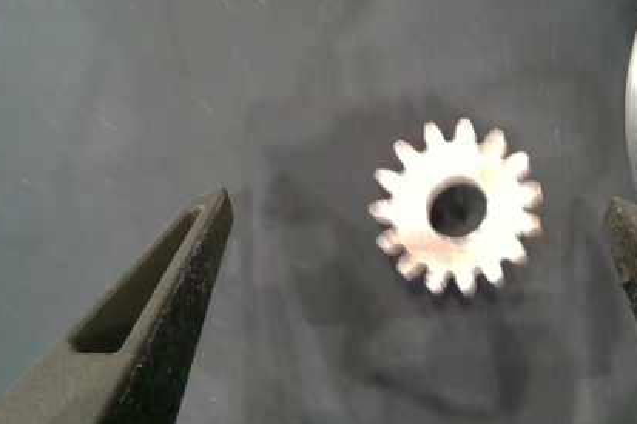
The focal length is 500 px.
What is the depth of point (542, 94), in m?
0.145
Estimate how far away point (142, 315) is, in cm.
8.4
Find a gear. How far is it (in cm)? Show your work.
Position in the image: (460, 164)
Opposite edges: (452, 277), (459, 120)
Span in the image = sqrt((459 - 452)^2 + (277 - 120)^2) = 157 px
Actual span: about 3.9 cm
Distance from the camera = focal length * actual span / span in the image = 500 * 3.9 / 157 = 12.4 cm
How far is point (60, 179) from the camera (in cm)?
14.5
